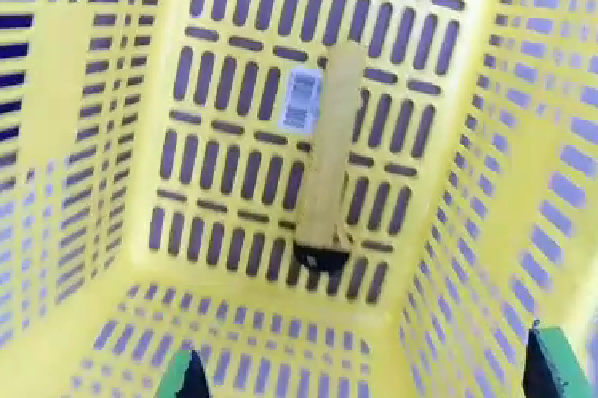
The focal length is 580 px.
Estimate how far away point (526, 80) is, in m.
0.261
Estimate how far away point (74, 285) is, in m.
0.314
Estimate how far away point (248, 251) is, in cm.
37.9
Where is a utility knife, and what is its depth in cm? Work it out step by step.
Pixel: (330, 155)
Edge pixels: (321, 270), (337, 42)
Size in the image = sqrt((337 - 321)**2 + (270 - 42)**2) = 229 px
Actual size ~ 14.0 cm
Depth = focal length * actual size / size in the image = 580 * 14.0 / 229 = 35.5 cm
